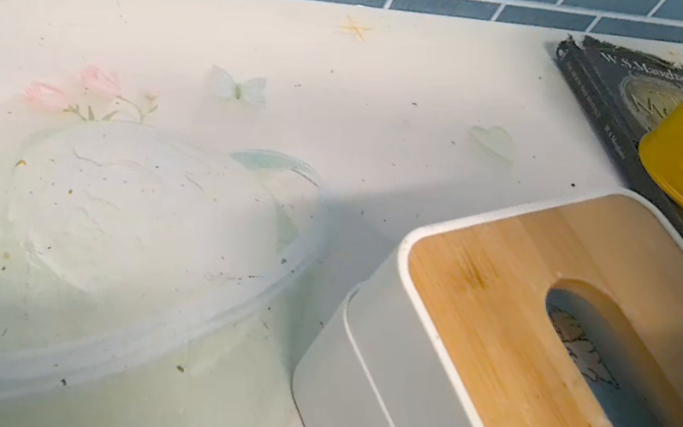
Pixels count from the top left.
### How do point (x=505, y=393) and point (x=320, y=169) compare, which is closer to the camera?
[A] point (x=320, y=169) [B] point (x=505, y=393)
[B]

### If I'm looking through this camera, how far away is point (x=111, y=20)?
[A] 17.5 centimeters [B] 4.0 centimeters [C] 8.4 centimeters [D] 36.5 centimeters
[D]

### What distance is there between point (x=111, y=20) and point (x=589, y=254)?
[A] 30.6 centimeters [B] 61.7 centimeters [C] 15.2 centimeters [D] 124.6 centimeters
[A]

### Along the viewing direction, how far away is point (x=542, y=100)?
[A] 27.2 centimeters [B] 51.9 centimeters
[B]

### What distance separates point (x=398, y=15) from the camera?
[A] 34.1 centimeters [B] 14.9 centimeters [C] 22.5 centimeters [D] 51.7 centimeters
[D]

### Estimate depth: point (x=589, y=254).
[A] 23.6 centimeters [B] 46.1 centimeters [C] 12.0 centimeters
[A]

